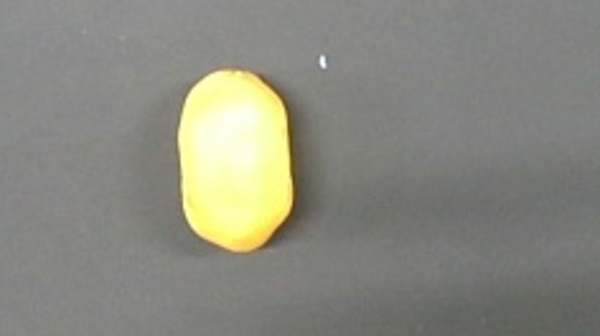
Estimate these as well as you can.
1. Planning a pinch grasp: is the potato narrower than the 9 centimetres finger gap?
yes
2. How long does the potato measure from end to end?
9.2 centimetres
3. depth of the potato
47.6 centimetres
